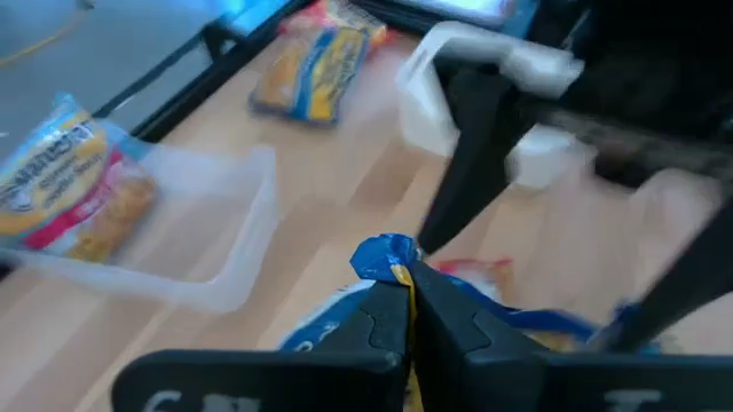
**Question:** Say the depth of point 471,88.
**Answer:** The camera is 165 mm from point 471,88.

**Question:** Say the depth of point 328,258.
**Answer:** The camera is 353 mm from point 328,258.

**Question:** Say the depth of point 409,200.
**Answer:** The camera is 391 mm from point 409,200.

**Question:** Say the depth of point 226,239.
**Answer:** The camera is 363 mm from point 226,239.

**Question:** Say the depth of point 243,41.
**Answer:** The camera is 507 mm from point 243,41.

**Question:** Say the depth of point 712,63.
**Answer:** The camera is 125 mm from point 712,63.

